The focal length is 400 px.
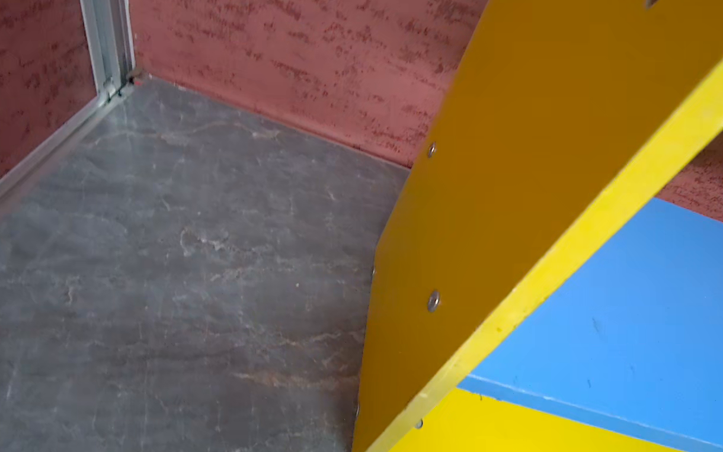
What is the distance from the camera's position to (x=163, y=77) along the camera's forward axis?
1.698 ft

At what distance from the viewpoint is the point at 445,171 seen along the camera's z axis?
0.246m

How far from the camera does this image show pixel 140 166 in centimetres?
38.6

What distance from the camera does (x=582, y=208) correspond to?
10.8 cm

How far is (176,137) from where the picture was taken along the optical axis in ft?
1.406

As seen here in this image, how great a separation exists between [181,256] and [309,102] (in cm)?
26.0

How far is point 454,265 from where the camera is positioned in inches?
7.37

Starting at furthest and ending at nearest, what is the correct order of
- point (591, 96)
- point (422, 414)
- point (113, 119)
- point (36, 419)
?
1. point (113, 119)
2. point (36, 419)
3. point (422, 414)
4. point (591, 96)

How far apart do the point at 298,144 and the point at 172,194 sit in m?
0.160

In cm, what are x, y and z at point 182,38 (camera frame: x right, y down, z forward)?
(-20.9, -20.2, 48.2)

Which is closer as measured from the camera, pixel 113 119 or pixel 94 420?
pixel 94 420

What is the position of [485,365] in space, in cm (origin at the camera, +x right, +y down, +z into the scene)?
(5.5, 5.8, 17.3)

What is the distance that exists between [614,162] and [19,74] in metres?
0.487

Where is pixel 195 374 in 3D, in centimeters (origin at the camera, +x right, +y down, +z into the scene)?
(-11.7, 9.8, 27.2)

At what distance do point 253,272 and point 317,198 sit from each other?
0.117 meters

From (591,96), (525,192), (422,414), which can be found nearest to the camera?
(591,96)

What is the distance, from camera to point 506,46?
0.206 m

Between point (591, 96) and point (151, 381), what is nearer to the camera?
point (591, 96)

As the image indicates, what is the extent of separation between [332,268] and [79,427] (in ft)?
0.706

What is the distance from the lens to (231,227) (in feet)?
1.216

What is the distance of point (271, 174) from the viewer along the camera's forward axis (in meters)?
0.435

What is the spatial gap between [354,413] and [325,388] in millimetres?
27

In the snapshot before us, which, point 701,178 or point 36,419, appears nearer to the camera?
point 36,419
